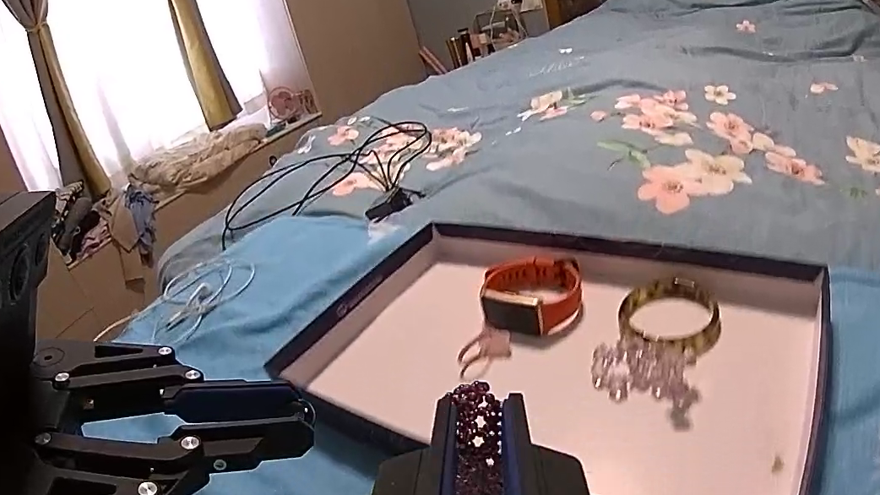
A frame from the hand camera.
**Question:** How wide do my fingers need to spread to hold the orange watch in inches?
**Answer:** Roughly 2.5 in.

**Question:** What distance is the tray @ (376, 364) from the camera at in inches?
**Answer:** Roughly 13.0 in.

